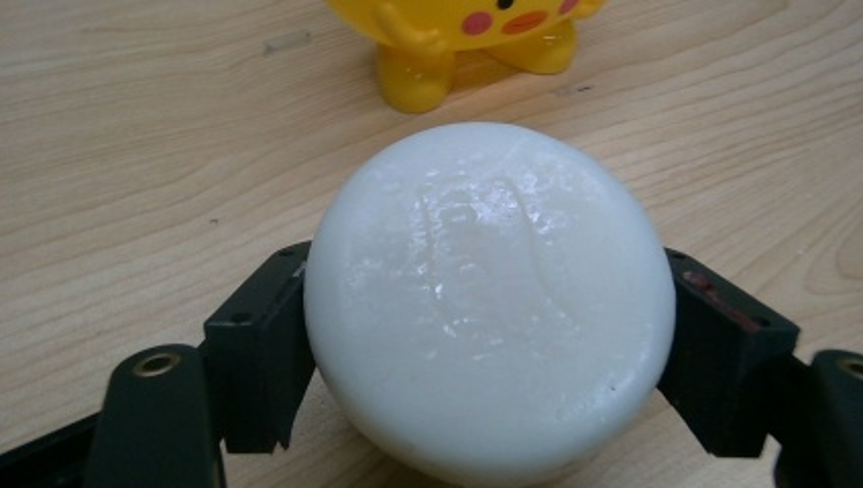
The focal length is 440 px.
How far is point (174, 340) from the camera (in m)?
0.13
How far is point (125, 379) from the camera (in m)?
0.06
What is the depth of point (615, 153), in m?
0.17
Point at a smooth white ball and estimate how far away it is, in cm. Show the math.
Pixel: (489, 289)
Endpoints: (357, 173), (616, 432)
Apparent size = √((616 − 357)² + (432 − 173)²) = 366 px
Real size ≈ 5.5 cm
Depth = focal length × real size ÷ apparent size = 440 × 5.5 ÷ 366 = 6.6 cm
